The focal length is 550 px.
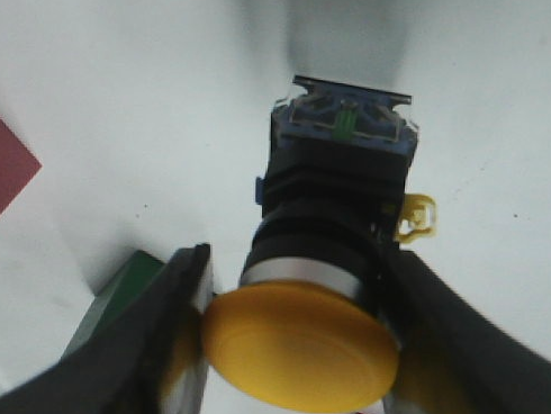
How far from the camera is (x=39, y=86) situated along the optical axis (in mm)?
198

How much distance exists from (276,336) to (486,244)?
13.5 cm

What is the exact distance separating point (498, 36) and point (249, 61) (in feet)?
0.250

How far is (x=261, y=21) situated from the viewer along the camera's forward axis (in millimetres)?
166

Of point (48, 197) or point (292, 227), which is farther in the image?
point (48, 197)

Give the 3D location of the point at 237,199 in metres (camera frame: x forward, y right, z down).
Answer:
(0.216, -0.015, -0.003)

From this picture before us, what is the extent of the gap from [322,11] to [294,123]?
54mm

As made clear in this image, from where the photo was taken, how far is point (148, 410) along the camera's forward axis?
80mm

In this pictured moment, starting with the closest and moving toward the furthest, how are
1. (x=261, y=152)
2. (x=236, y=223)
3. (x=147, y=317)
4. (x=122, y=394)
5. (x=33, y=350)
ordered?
1. (x=122, y=394)
2. (x=147, y=317)
3. (x=261, y=152)
4. (x=236, y=223)
5. (x=33, y=350)

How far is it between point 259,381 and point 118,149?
0.130m

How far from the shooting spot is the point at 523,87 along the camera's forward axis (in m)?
0.163

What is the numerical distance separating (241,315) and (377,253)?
0.104 ft

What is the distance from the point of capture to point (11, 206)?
242 mm

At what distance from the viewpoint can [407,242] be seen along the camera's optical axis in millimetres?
152

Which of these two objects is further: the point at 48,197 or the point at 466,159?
the point at 48,197

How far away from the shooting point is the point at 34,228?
249 millimetres

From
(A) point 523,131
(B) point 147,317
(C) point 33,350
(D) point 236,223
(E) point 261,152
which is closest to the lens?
(B) point 147,317

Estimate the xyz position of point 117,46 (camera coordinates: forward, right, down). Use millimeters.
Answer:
(182, -52, -53)

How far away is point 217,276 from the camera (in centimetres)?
24.7

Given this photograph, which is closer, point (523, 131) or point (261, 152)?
point (523, 131)

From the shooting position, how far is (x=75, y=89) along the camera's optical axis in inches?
7.74

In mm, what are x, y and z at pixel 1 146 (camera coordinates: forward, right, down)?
(217, -105, -23)
